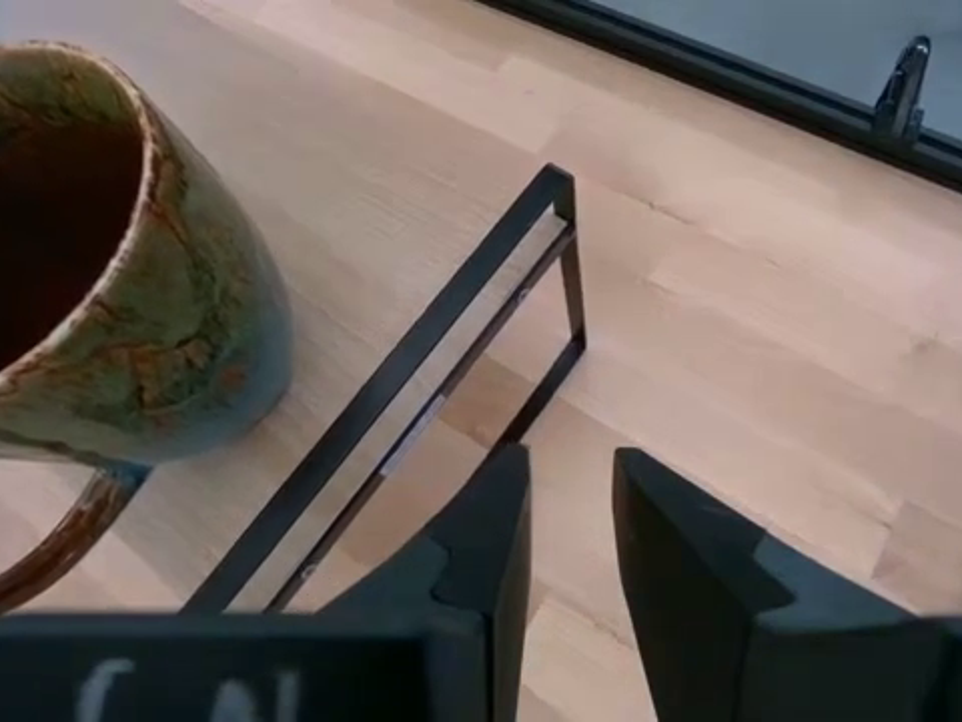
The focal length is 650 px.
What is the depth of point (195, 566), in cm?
22.9
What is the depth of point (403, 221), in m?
0.269
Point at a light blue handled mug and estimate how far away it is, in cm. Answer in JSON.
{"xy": [87, 317], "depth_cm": 13.7}
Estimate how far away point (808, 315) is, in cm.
38.8
